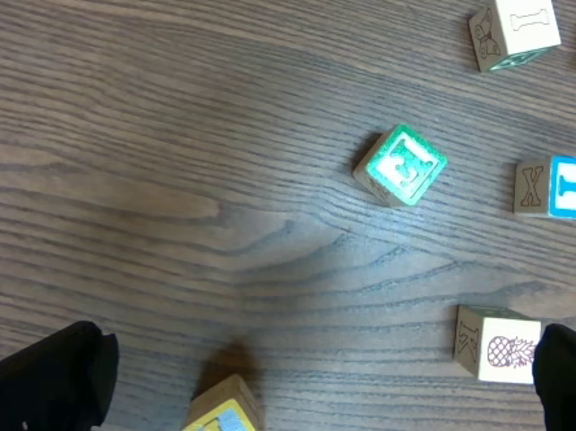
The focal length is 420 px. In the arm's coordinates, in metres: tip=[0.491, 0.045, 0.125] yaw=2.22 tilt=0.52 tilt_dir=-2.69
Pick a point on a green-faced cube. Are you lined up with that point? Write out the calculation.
Green-faced cube: at (401, 166)
Going straight down, the gripper lands at: (282, 276)
Offset right in the image ≈ 0.055 m
Offset up in the image ≈ 0.056 m
Image right, in the arm's axes = (cos(yaw), sin(yaw)) = (cos(2.22), sin(2.22)) = (-0.605, 0.797)
Image up, in the arm's axes = (-sin(yaw), cos(yaw)) = (-0.797, -0.605)
Move = offset right × image right + offset up × image up = 0.055 × (-0.605, 0.797) + 0.056 × (-0.797, -0.605) = (-0.078, 0.010) m
Target = tip + move = (0.491, 0.045) + (-0.078, 0.010) = (0.413, 0.055) m
Distance to move = √((-0.078)² + 0.010²) = 0.079 m
Lined up (within 0.02 m)? 0.079 ≥ 0.02, so no
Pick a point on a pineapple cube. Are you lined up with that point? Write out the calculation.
Pineapple cube: at (498, 334)
Going straight down, the gripper lands at: (282, 276)
Offset right in the image ≈ 0.104 m
Offset up in the image ≈ -0.025 m
Image right, in the arm's axes = (cos(yaw), sin(yaw)) = (cos(2.22), sin(2.22)) = (-0.605, 0.797)
Image up, in the arm's axes = (-sin(yaw), cos(yaw)) = (-0.797, -0.605)
Move = offset right × image right + offset up × image up = 0.104 × (-0.605, 0.797) + (-0.025) × (-0.797, -0.605) = (-0.043, 0.098) m
Target = tip + move = (0.491, 0.045) + (-0.043, 0.098) = (0.448, 0.143) m
Distance to move = √((-0.043)² + 0.098²) = 0.107 m
Lined up (within 0.02 m)? 0.107 ≥ 0.02, so no
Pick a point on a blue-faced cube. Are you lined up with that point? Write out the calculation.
Blue-faced cube: at (559, 182)
Going straight down, the gripper lands at: (282, 276)
Offset right in the image ≈ 0.137 m
Offset up in the image ≈ 0.049 m
Image right, in the arm's axes = (cos(yaw), sin(yaw)) = (cos(2.22), sin(2.22)) = (-0.605, 0.797)
Image up, in the arm's axes = (-sin(yaw), cos(yaw)) = (-0.797, -0.605)
Move = offset right × image right + offset up × image up = 0.137 × (-0.605, 0.797) + 0.049 × (-0.797, -0.605) = (-0.122, 0.080) m
Target = tip + move = (0.491, 0.045) + (-0.122, 0.080) = (0.369, 0.125) m
Distance to move = √((-0.122)² + 0.080²) = 0.146 m
Lined up (within 0.02 m)? 0.146 ≥ 0.02, so no
